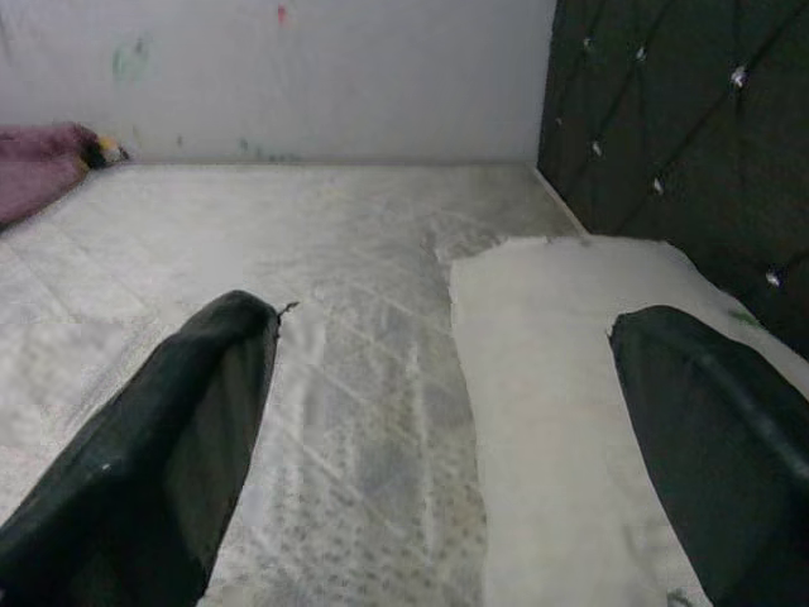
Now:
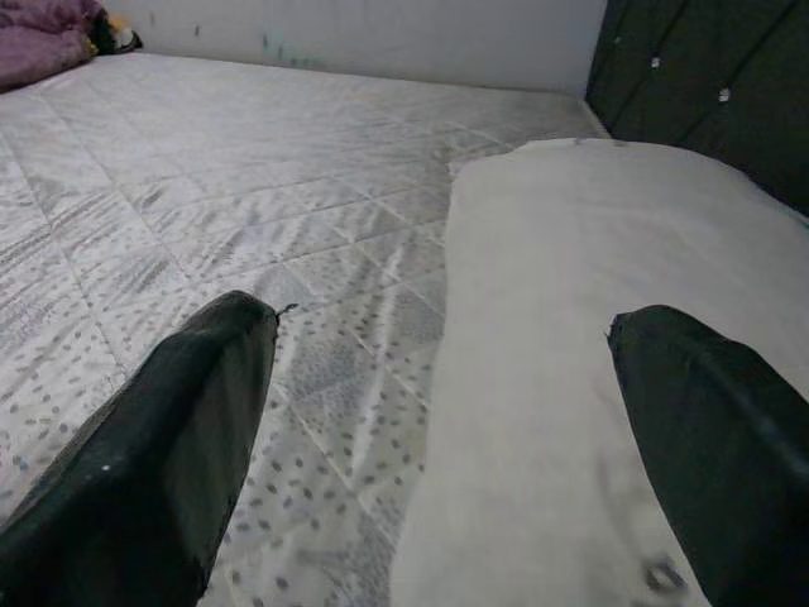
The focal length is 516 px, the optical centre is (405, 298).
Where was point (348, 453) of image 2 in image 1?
[420, 536]
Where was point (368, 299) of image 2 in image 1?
[401, 395]
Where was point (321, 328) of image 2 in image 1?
[370, 427]
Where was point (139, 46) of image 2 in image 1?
[126, 159]
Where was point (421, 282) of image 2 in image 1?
[440, 373]
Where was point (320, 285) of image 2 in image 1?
[358, 387]
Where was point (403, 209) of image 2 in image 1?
[408, 302]
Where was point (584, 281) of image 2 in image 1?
[585, 384]
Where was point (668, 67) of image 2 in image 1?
[607, 154]
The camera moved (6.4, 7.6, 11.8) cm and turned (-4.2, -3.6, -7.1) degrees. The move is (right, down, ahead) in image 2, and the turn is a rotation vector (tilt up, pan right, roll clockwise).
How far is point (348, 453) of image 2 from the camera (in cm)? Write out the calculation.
Match in image 1: (420, 536)
Lens distortion: small
Without the rotation = (420, 536) rotated by (4.2, 3.6, 7.1) degrees = (425, 494)
Disparity in x = 425 - 348 = 77 px
Pixels from centre = 425 - 405 = 20 px
Depth = (focal length * move right - pixels from centre * move ahead) / disparity = (516 * 6.4 - 20 * 11.8) / 77 = (3302.4 - 236) / 77 = 3066.4 / 77 = 39.8 cm
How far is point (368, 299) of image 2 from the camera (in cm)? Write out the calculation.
Match in image 1: (401, 395)
Lens distortion: small
Without the rotation = (401, 395) rotated by (4.2, 3.6, 7.1) degrees = (424, 357)
Disparity in y = 357 - 299 = 58 px
Pixels from centre = 357 - 298 = 59 px
Depth = (focal length * move down - pixels from centre * move ahead) / disparity = (516 * 7.6 - 59 * 11.8) / 58 = (3921.6 - 696.2) / 58 = 3225.4 / 58 = 55.6 cm
